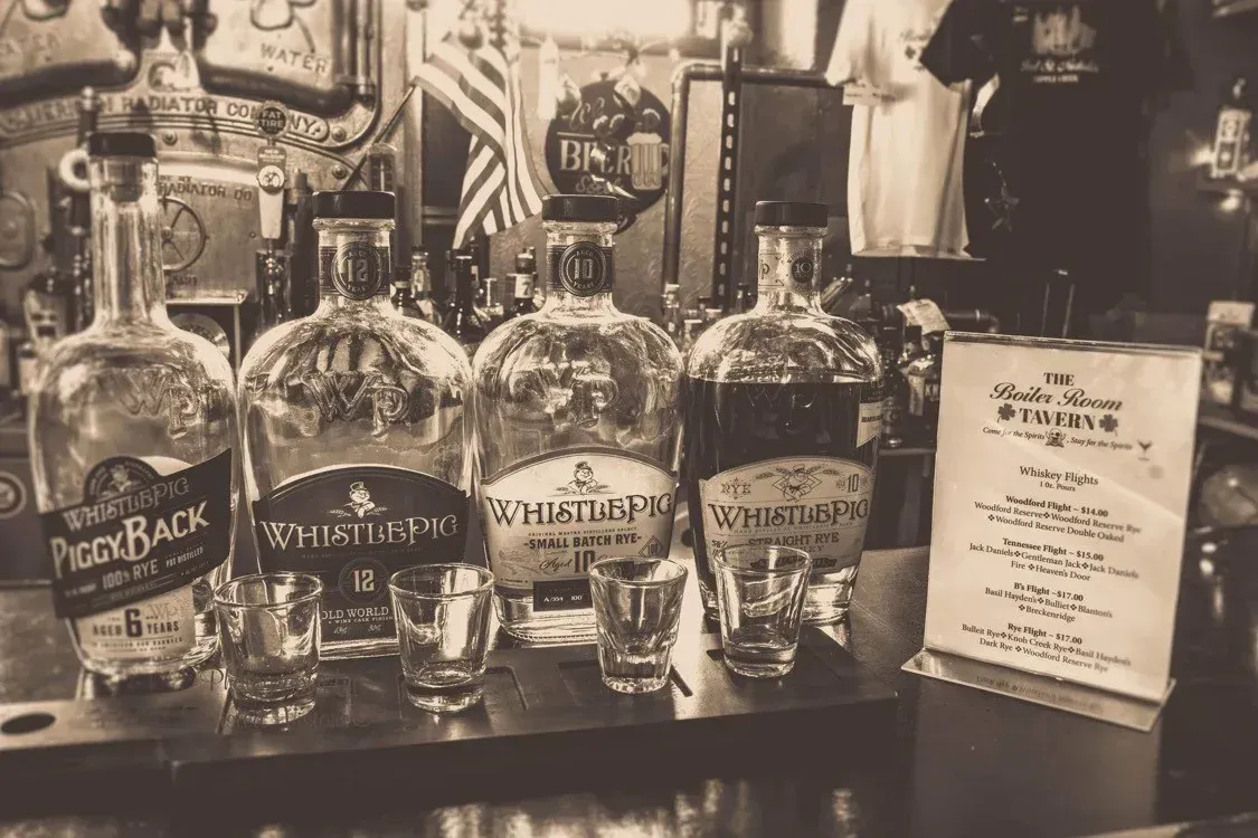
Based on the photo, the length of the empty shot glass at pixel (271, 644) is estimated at 72 mm.
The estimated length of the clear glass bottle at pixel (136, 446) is 268 mm.
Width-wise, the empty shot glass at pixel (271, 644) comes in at 46 mm.
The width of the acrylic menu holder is 128 mm.
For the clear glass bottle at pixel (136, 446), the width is 101 mm.
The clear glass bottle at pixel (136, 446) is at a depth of 801 mm.
